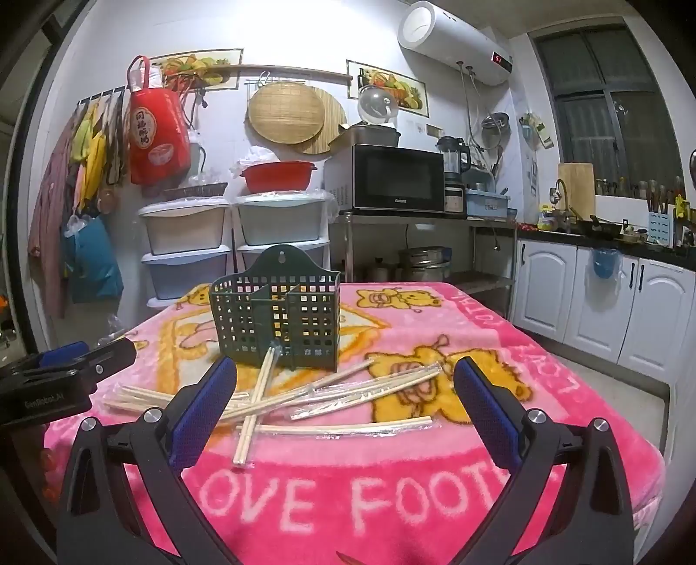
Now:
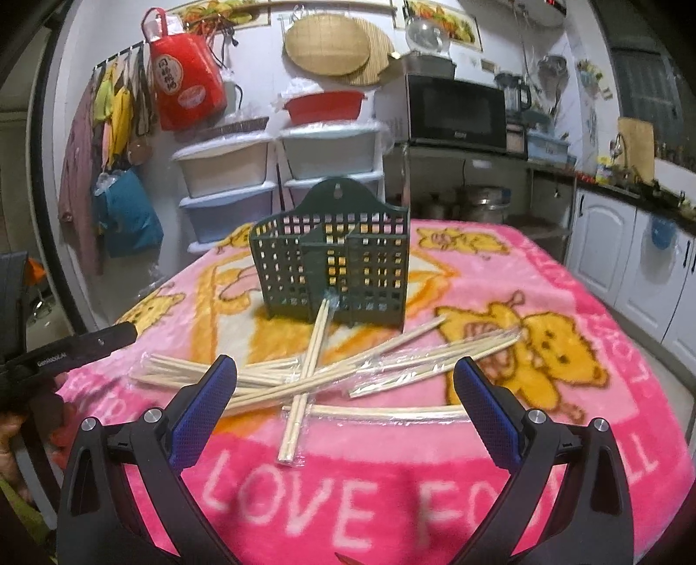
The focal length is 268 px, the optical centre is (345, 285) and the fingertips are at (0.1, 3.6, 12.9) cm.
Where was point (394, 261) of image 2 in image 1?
[325, 314]
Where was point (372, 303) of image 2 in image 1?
[309, 349]
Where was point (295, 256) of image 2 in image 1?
[246, 310]
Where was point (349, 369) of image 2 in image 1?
[290, 398]
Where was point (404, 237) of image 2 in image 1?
[333, 294]
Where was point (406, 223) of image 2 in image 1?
[336, 284]
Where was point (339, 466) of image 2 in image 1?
[283, 469]
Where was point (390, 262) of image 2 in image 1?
[321, 315]
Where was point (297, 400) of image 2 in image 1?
[247, 419]
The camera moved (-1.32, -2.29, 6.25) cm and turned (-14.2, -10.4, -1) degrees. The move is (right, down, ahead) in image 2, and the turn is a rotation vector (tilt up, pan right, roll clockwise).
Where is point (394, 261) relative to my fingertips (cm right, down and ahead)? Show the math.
Same point in image 1: (325, 314)
Lens distortion: small
With the camera's turn undone = (325, 314) rotated by (14.2, 10.4, 1) degrees = (374, 247)
Parallax in x = 374 − 394 = -20 px
Pixels from centre = 374 − 345 = 29 px
Depth = (focal length × move right − pixels from centre × move ahead) / parallax = (268 × (-1.32) − 29 × 6.25) / (-20) = (-353.76 − 181.25) / (-20) = -535.01 / (-20) = 26.8 cm
Right of the camera = (x − centre x) × depth / focal length = (394 − 345) × 26.8 / 268 = 4.9 cm
Down from the camera = (y − centre y) × depth / focal length = (261 − 285) × 26.8 / 268 = -2.4 cm
Offset = (right, down, depth) − fingertips = (4.9, -2.4, 26.8) − (0.1, 3.6, 12.9) = (4.8, -6.0, 13.9) cm
Between the fingers? no
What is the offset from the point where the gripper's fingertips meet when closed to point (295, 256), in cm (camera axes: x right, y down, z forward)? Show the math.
Same point in image 1: (246, 310)
Lens distortion: too large to triangulate
Depth by eye ≈ 28.3 cm
Right of the camera ≈ -5.4 cm
Down from the camera ≈ -3.2 cm
Offset = (right, down, depth) − fingertips = (-5.4, -3.2, 28.3) − (0.1, 3.6, 12.9) = (-5.5, -6.8, 15.4) cm
Between the fingers? no
